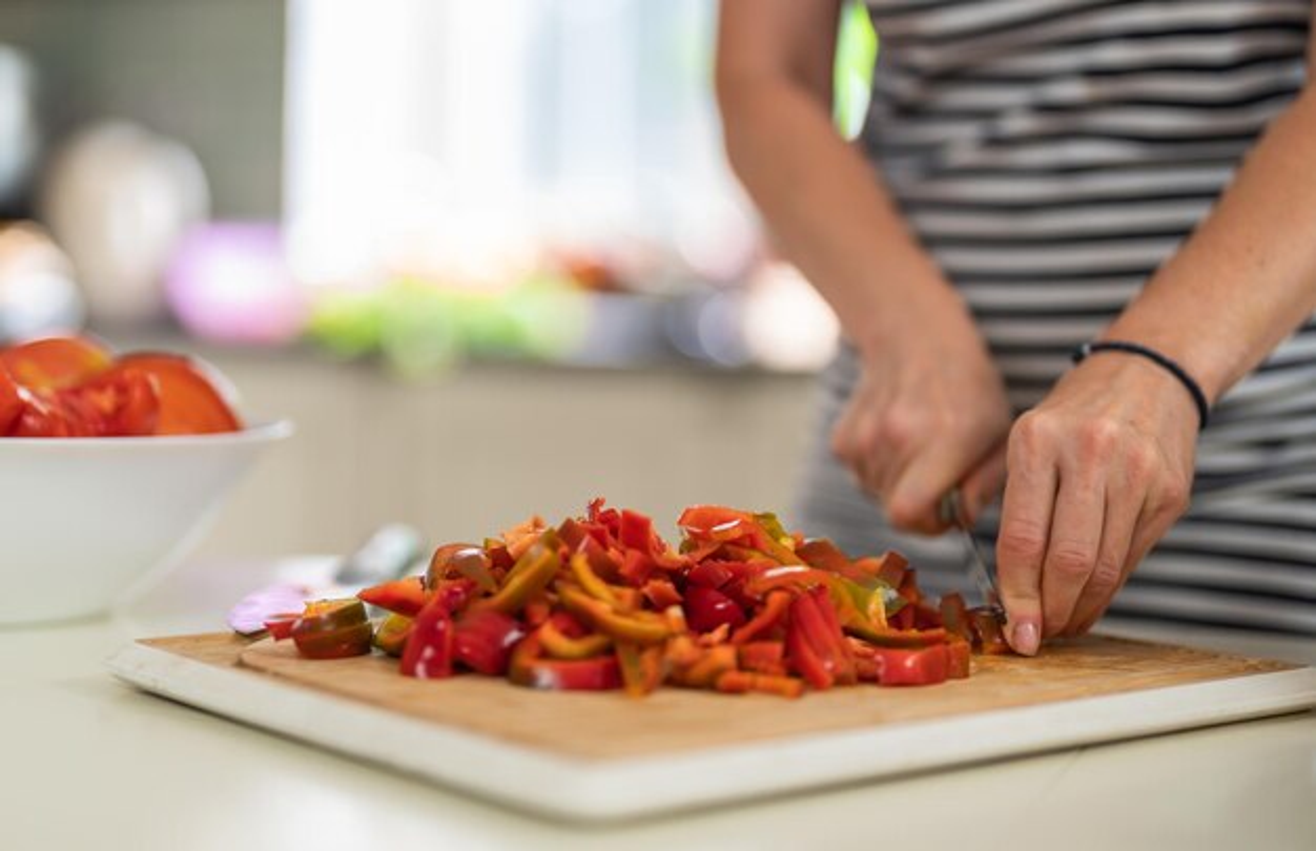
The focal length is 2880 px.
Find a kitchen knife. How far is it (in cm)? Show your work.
Pixel: (972, 551)
Edges: (947, 494), (1003, 623)
Span in pixels = √((1003 − 947)² + (623 − 494)²) = 141 px
Actual span ≈ 7.3 cm
Depth = focal length × actual span / span in pixels = 2880 × 7.3 / 141 = 149.1 cm
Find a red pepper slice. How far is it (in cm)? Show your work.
Pixel: (562, 671)
Edges: (511, 662), (621, 679)
Span in pixels = √((621 − 511)² + (679 − 662)²) = 111 px
Actual span ≈ 4.5 cm
Depth = focal length × actual span / span in pixels = 2880 × 4.5 / 111 = 116.8 cm
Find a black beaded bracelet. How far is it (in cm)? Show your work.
Pixel: (1155, 360)
Edges: (1083, 343), (1209, 406)
Span in pixels = √((1209 − 1083)² + (406 − 343)²) = 141 px
Actual span ≈ 6.7 cm
Depth = focal length × actual span / span in pixels = 2880 × 6.7 / 141 = 136.9 cm
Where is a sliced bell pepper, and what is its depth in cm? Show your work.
Pixel: (614, 618)
Edges: (560, 595), (665, 637)
Span in pixels = √((665 − 560)² + (637 − 595)²) = 113 px
Actual span ≈ 4.6 cm
Depth = focal length × actual span / span in pixels = 2880 × 4.6 / 113 = 117.2 cm
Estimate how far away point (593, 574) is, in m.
1.228
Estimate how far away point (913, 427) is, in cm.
150.7
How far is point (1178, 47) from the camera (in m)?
1.623
